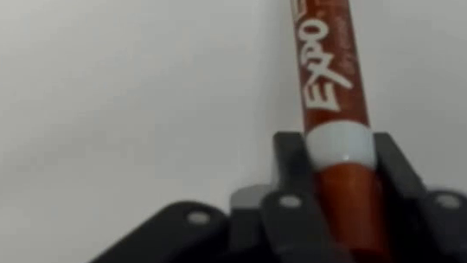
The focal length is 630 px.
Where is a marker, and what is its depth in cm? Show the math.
Pixel: (331, 86)
Endpoints: (303, 111), (364, 101)
Span in pixels = √((364 − 303)² + (111 − 101)²) = 62 px
True span ≈ 1.6 cm
Depth = focal length × true span / span in pixels = 630 × 1.6 / 62 = 16.3 cm
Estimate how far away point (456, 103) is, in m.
0.265
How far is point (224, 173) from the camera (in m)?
0.243
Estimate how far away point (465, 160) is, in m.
0.266
